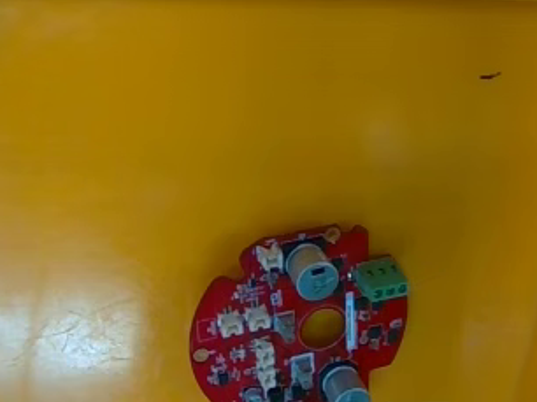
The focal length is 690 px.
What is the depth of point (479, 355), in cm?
29.6
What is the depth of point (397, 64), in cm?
24.8
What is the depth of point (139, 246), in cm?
26.4
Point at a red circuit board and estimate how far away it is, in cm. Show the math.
Pixel: (236, 341)
Opposite edges: (206, 393), (357, 278)
Apparent size = √((357 - 206)² + (393 - 278)²) = 190 px
Actual size ≈ 7.5 cm
Depth = focal length × actual size / apparent size = 690 × 7.5 / 190 = 27.2 cm
